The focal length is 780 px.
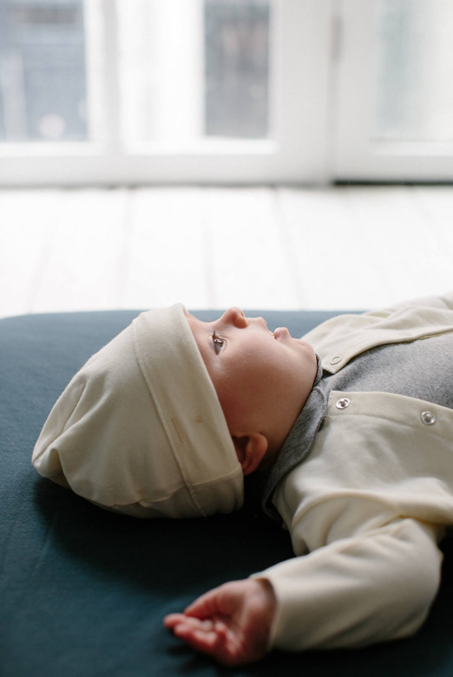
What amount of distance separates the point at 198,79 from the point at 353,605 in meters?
2.22

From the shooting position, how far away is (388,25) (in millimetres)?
2410

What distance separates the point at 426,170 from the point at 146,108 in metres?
0.96

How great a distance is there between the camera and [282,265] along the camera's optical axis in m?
2.05

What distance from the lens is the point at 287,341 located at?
97 centimetres

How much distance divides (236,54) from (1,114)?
0.83 meters

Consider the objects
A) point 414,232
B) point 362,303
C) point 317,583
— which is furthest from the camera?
point 414,232

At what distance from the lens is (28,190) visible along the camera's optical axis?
8.42ft

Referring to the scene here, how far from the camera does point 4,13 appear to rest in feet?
8.48

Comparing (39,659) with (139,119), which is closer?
(39,659)

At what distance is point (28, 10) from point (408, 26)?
1242 millimetres

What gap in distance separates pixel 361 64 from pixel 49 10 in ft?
3.37

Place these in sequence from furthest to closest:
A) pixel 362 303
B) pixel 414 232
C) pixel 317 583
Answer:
pixel 414 232, pixel 362 303, pixel 317 583

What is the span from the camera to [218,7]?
252 centimetres

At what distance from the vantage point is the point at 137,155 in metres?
2.57

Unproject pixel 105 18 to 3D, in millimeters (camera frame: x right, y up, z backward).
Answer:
(-375, 993, -2416)

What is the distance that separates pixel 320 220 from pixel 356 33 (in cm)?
61

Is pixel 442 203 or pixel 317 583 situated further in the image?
pixel 442 203

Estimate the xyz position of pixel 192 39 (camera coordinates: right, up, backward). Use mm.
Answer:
(-111, 993, -2582)

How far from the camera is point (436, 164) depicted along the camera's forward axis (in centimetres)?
255

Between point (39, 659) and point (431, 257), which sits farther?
point (431, 257)

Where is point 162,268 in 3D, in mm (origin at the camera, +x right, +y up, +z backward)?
(-168, 183, -2029)

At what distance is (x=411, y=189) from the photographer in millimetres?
2559
